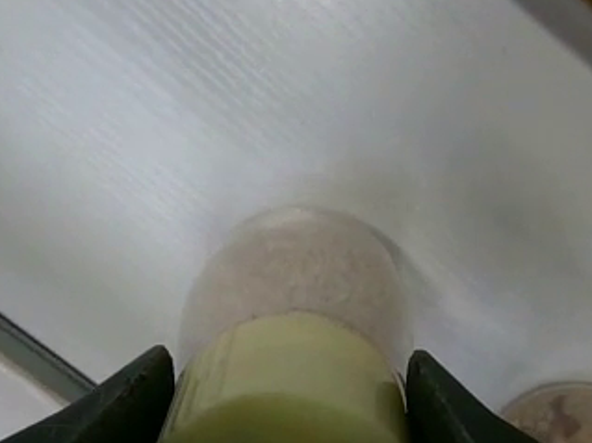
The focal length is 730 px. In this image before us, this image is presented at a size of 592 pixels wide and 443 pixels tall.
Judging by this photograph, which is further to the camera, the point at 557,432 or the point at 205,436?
the point at 557,432

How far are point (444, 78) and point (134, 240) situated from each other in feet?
0.37

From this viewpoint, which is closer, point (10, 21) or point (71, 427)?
point (71, 427)

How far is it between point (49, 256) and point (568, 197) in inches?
6.78

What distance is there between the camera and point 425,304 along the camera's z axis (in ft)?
0.79

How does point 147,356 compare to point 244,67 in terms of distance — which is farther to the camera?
point 244,67

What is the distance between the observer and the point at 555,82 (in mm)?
220

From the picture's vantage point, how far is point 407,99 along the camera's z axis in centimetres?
22.6

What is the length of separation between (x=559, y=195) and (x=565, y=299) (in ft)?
0.12

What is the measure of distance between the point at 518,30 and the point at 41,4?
145 millimetres

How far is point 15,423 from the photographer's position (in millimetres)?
262

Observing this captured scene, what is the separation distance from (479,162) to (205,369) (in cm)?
13.4

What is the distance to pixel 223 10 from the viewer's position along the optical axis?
225 millimetres

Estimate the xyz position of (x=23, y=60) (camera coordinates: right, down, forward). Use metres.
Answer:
(-0.086, -0.051, 0.235)

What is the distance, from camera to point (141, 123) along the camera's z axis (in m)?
0.24

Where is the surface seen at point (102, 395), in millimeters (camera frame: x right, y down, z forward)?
(-31, 28, 115)

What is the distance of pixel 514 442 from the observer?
0.09 meters

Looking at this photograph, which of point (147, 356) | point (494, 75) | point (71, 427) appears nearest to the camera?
point (71, 427)

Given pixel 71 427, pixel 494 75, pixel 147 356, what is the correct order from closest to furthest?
pixel 71 427, pixel 147 356, pixel 494 75

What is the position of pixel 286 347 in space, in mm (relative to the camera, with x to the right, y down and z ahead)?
(-2, 22, 124)

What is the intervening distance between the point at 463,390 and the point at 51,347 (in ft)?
0.60

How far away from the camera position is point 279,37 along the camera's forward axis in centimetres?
22.5

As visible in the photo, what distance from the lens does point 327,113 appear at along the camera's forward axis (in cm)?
22.9
